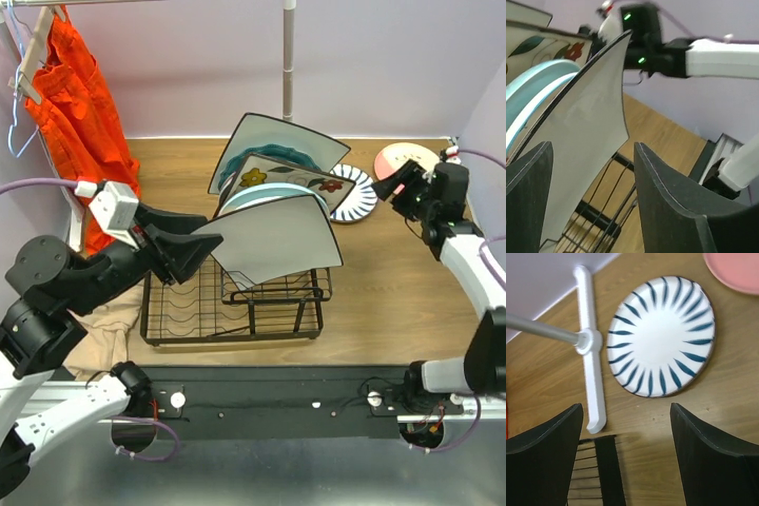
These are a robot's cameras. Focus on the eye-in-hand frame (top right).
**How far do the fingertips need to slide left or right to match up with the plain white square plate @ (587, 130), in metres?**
0.012 left

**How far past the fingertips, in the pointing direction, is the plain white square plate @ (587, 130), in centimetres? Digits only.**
11.0

